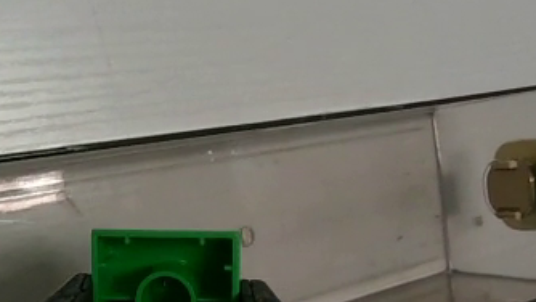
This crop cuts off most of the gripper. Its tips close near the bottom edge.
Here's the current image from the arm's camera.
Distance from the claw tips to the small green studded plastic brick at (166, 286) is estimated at 13 mm.
